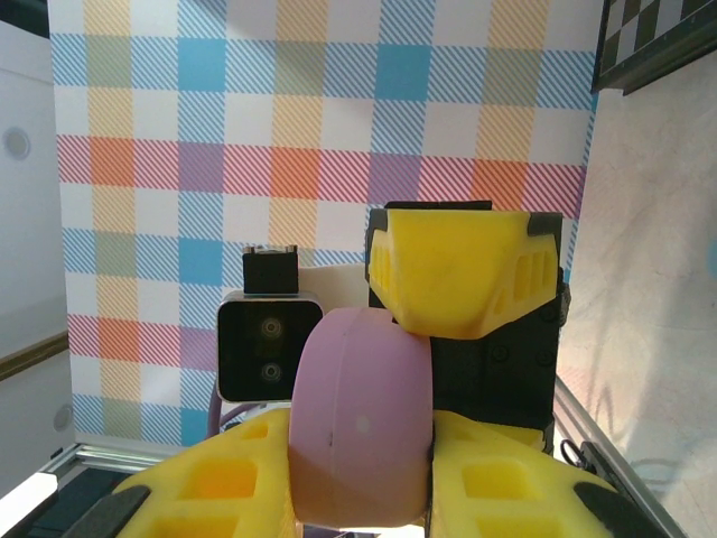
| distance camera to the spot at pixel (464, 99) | 72 cm. |
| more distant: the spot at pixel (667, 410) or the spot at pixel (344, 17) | The spot at pixel (344, 17). |
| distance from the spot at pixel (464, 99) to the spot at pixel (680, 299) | 46 cm. |
